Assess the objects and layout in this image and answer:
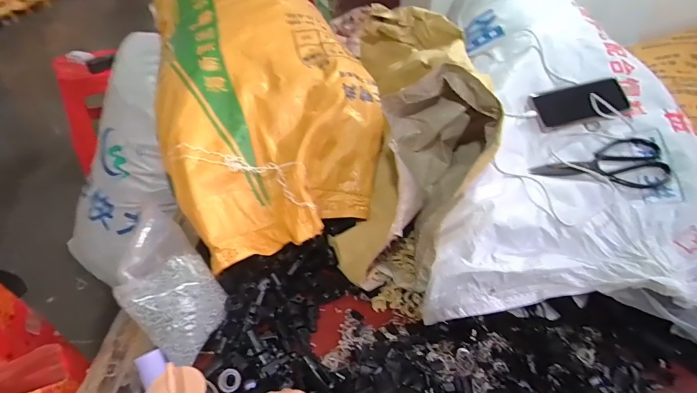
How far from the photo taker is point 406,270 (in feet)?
2.170

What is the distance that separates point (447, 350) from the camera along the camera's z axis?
587 millimetres

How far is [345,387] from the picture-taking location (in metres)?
0.533

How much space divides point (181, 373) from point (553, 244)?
0.522 m

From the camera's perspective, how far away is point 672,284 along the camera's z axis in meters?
0.490

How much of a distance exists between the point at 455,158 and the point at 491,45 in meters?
0.262

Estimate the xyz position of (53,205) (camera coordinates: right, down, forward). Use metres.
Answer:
(-1.162, 0.036, 1.562)

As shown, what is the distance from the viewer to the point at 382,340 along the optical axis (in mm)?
596

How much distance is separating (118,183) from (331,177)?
32.08 inches

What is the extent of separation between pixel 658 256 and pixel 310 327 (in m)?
0.502

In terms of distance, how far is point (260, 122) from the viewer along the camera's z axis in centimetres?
68.3

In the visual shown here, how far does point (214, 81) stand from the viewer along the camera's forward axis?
684 mm

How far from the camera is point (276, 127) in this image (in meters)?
0.680

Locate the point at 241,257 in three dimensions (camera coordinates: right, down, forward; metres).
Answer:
(-0.157, 0.090, 0.579)

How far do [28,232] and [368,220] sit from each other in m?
1.515

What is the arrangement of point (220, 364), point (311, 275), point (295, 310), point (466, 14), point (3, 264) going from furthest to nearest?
point (3, 264)
point (466, 14)
point (311, 275)
point (295, 310)
point (220, 364)

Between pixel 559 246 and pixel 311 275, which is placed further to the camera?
pixel 311 275

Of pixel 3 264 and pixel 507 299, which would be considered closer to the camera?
pixel 507 299

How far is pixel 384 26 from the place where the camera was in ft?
2.752

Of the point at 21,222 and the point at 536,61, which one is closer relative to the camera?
the point at 536,61

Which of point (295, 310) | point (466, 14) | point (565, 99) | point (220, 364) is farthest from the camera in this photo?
point (466, 14)

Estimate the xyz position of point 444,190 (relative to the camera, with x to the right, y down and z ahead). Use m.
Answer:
(0.160, -0.010, 0.663)

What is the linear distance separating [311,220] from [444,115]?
259mm
